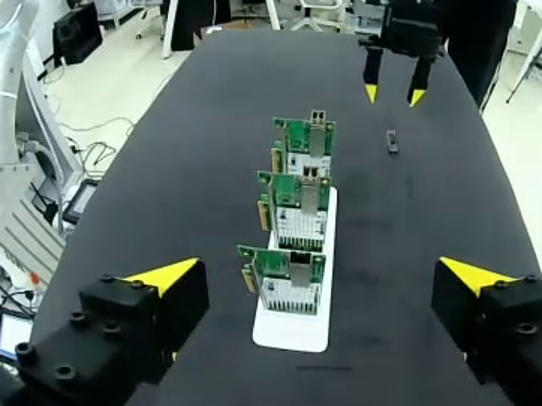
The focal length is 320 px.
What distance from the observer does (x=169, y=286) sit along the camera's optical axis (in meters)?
0.09

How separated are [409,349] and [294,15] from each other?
8.773ft

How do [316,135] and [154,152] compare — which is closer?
[316,135]

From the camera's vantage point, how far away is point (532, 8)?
4.464ft

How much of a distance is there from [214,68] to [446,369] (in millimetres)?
712

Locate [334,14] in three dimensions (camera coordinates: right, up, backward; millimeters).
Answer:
(504, 1627, -2352)

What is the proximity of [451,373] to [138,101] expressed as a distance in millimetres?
2251

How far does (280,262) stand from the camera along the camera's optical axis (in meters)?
0.23

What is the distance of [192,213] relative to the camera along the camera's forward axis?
0.44m

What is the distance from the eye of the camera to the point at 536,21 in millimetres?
1782

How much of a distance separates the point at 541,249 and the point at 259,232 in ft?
4.73

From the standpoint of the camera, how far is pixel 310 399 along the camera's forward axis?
280 millimetres

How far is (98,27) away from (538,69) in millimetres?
4564

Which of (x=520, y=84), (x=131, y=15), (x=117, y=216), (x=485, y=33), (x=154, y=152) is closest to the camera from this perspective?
(x=117, y=216)

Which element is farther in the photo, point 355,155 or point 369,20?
point 355,155

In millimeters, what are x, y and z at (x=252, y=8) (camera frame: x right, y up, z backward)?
(-261, 1909, -2733)

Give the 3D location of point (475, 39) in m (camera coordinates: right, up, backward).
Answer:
(0.630, 0.504, -0.742)

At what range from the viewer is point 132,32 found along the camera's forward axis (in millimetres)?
2842

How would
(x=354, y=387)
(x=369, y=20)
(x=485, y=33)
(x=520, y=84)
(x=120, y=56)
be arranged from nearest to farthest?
1. (x=354, y=387)
2. (x=369, y=20)
3. (x=485, y=33)
4. (x=520, y=84)
5. (x=120, y=56)

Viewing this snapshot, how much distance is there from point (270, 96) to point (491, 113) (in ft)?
6.15

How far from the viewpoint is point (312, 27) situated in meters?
2.37

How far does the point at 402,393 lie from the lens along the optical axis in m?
0.27

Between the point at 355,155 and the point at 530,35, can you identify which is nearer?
the point at 355,155
